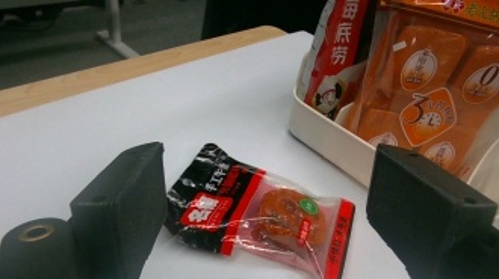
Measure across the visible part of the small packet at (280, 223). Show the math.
True span ≈ 15.3 cm
Edges: (174, 184), (347, 249)
Span in pixels = √((347 - 174)² + (249 - 184)²) = 185 px
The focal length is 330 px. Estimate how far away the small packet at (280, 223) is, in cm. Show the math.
Distance = focal length · true span / span in pixels = 330 · 15.3 / 185 = 27.3 cm
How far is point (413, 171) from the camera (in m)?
0.09
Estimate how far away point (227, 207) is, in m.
0.27
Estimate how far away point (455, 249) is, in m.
0.07
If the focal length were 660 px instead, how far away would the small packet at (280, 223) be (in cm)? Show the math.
Distance = focal length · true span / span in pixels = 660 · 15.3 / 185 = 54.6 cm
